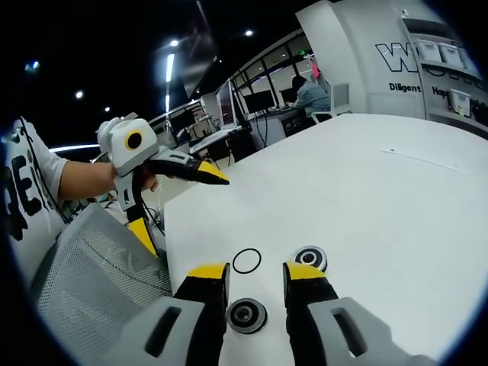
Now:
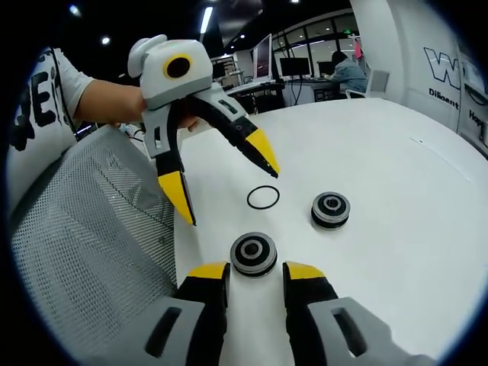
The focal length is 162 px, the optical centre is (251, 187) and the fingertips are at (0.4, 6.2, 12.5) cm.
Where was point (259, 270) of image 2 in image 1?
[252, 330]
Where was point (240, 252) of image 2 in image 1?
[234, 317]
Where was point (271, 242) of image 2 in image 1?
[259, 305]
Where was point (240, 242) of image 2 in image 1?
[233, 309]
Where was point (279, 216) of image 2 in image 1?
[263, 276]
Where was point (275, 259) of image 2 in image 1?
[266, 318]
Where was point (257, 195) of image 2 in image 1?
[241, 260]
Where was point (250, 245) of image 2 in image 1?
[241, 310]
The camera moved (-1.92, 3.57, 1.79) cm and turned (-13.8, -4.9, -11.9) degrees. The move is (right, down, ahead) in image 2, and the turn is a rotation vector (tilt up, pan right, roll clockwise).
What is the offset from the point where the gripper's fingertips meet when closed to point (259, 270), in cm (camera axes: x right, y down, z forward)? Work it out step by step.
Match in image 1: (252, 330)
Lens distortion: too large to triangulate
Estimated depth: about 12.1 cm
Right of the camera: about 0.7 cm
Down from the camera: about 6.9 cm
Offset = (right, down, depth) - fingertips = (0.7, 6.9, 12.1) - (0.4, 6.2, 12.5) = (0.3, 0.7, -0.4) cm
Between the fingers? yes
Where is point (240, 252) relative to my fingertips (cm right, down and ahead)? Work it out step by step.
Match in image 1: (234, 317)
Lens distortion: too large to triangulate
Estimated depth: about 13.3 cm
Right of the camera: about -1.0 cm
Down from the camera: about 5.7 cm
Offset = (right, down, depth) - fingertips = (-1.0, 5.7, 13.3) - (0.4, 6.2, 12.5) = (-1.4, -0.5, 0.8) cm
Between the fingers? maybe
